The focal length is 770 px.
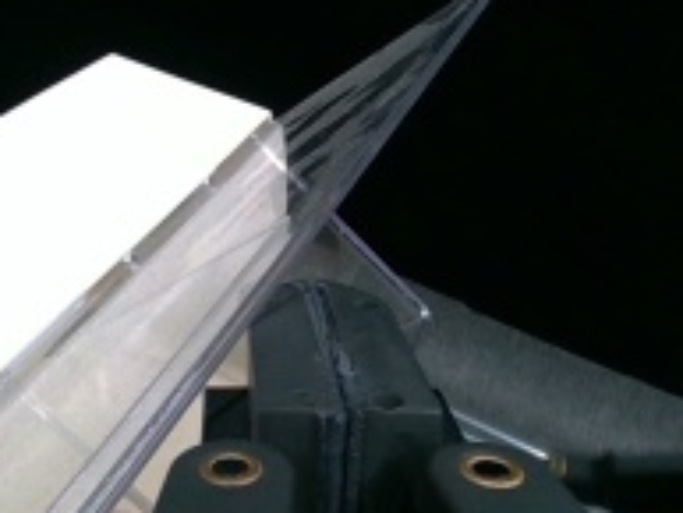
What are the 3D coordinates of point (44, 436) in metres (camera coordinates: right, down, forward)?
(-0.066, 0.040, 0.161)

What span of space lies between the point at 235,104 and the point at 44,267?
10.2cm

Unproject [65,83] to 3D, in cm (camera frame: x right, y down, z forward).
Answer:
(-9.0, -5.6, 24.4)

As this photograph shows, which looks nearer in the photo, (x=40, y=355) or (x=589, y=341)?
(x=40, y=355)

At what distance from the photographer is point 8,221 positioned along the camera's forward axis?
18.8 centimetres

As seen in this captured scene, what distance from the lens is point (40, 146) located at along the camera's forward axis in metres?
0.215

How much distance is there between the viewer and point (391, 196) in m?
1.365

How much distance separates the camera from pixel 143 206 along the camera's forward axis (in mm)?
207

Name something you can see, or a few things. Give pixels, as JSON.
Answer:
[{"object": "clear lid", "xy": [327, 153]}]

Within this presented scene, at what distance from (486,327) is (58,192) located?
54.75 inches

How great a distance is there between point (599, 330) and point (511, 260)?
0.680 feet

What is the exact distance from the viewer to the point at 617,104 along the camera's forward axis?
1.141 m

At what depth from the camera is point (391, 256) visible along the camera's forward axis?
145.6cm

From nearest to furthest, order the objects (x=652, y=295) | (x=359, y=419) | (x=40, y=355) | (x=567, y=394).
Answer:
(x=359, y=419) < (x=40, y=355) < (x=652, y=295) < (x=567, y=394)

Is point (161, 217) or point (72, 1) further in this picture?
point (72, 1)

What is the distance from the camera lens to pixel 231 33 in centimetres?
120.4

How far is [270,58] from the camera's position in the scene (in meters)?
1.212

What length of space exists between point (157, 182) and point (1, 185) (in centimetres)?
4.3
